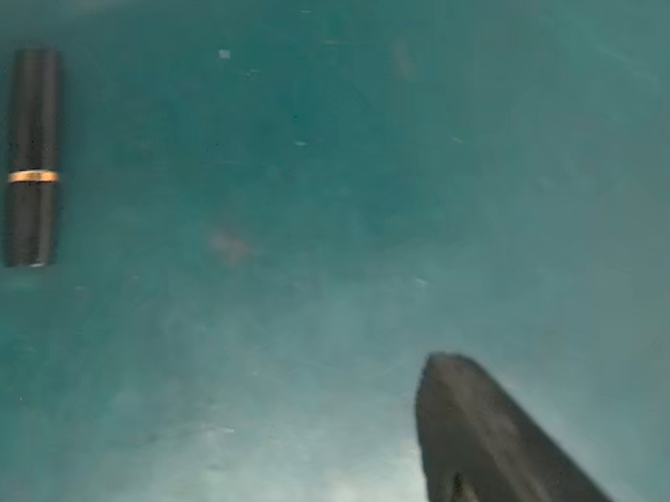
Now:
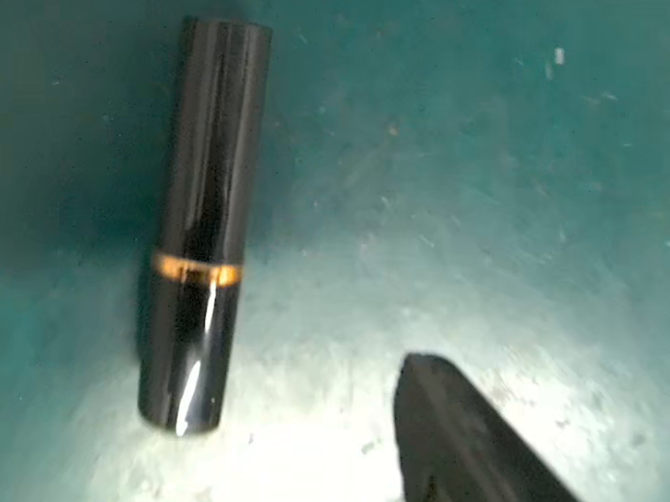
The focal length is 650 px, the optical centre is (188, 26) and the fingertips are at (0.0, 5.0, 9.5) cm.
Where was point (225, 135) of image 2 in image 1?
[42, 105]
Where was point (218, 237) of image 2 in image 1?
[43, 155]
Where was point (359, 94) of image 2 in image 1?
[121, 89]
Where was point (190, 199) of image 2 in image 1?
[27, 140]
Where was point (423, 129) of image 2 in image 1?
[158, 101]
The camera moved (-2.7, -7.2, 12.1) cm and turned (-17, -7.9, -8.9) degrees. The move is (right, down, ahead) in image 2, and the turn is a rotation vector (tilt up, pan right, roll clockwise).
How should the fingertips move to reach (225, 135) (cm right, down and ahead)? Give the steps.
Same point in image 1: (42, 105)
Lens distortion: small
Corrected for the turn = (42, 105) rotated by (17, 7.9, 8.9) degrees = (138, -105)
Parallax in y = -105 − 135 = -240 px
Pixels from centre = -105 − 26 = -131 px
Depth = (focal length × move down − pixels from centre × move ahead) / parallax = (650 × (-7.2) − (-131) × 12.1) / (-240) = (-4680 − (-1585.1)) / (-240) = -3094.9 / (-240) = 12.9 cm
Right of the camera ≈ 0.7 cm
Down from the camera ≈ 2.0 cm
From the fingertips = (right, down, depth) − fingertips = (0.7, 2.0, 12.9) − (0.0, 5.0, 9.5) = (0.7, -3.0, 3.4) cm
Between the fingers? no
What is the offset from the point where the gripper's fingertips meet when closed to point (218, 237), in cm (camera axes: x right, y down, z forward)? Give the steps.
Same point in image 1: (43, 155)
Lens distortion: small
Corrected for the turn = (43, 155) rotated by (17, 7.9, 8.9) degrees = (133, -56)
Parallax in y = -56 − 237 = -293 px
Pixels from centre = -56 − 26 = -82 px
Depth = (focal length × move down − pixels from centre × move ahead) / parallax = (650 × (-7.2) − (-82) × 12.1) / (-293) = (-4680 − (-992.2)) / (-293) = -3687.8 / (-293) = 12.6 cm
Right of the camera ≈ 0.6 cm
Down from the camera ≈ 3.8 cm
From the fingertips = (right, down, depth) − fingertips = (0.6, 3.8, 12.6) − (0.0, 5.0, 9.5) = (0.6, -1.2, 3.1) cm
Between the fingers? no
